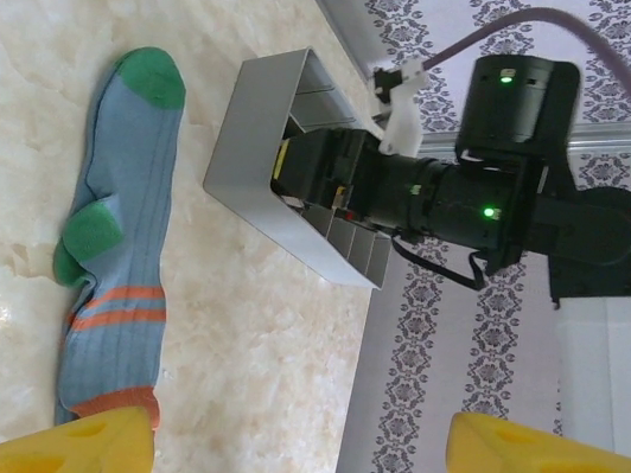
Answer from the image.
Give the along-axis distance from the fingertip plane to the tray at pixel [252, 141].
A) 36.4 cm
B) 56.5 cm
A) 36.4 cm
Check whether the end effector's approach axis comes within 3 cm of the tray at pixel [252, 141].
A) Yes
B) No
B) No
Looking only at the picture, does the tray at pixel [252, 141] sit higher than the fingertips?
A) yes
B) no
A) yes
